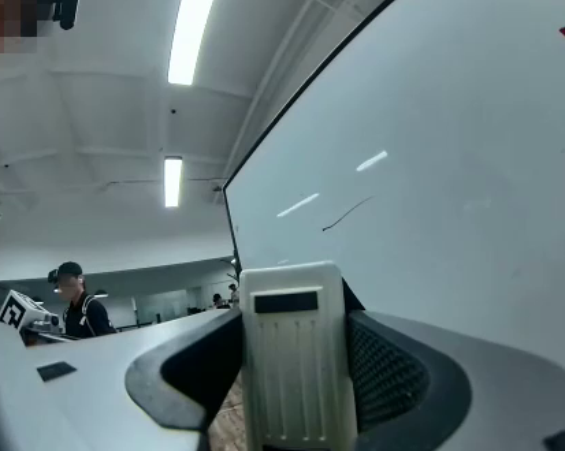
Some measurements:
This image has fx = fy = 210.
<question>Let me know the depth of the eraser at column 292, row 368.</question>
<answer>Approximately 8.4 cm.</answer>
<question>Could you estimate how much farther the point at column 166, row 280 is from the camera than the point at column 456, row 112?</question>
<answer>Approximately 473.0 cm.</answer>
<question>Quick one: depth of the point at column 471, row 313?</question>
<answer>Approximately 23.2 cm.</answer>
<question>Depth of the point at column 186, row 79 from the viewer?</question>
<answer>Approximately 133.7 cm.</answer>
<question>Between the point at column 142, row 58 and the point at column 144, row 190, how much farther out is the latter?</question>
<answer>Approximately 217.9 cm.</answer>
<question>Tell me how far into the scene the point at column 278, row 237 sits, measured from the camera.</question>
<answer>Approximately 59.7 cm.</answer>
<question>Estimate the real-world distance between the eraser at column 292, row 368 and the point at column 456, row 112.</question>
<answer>Approximately 39.0 cm.</answer>
